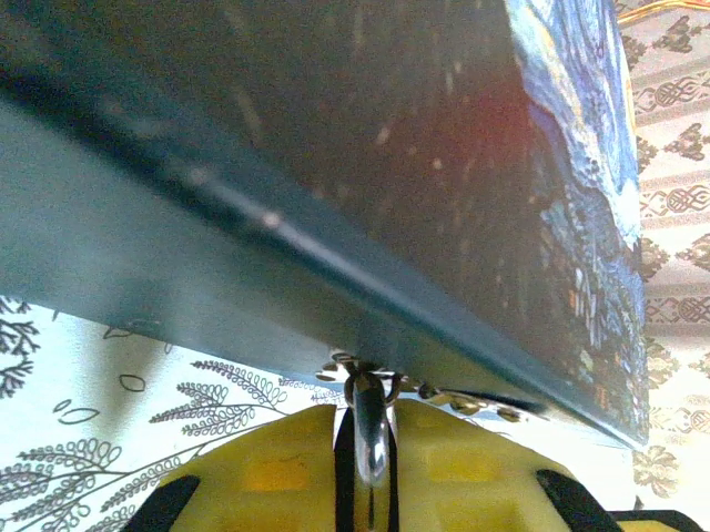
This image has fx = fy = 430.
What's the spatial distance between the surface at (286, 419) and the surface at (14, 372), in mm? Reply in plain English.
Best guess: 46mm.
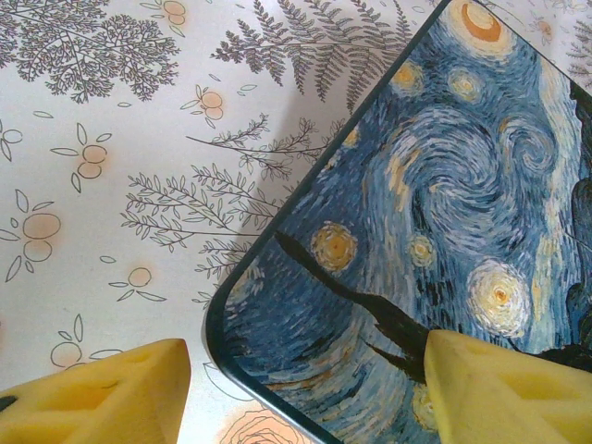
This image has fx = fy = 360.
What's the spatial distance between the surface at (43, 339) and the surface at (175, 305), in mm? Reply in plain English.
Best guess: 47mm.
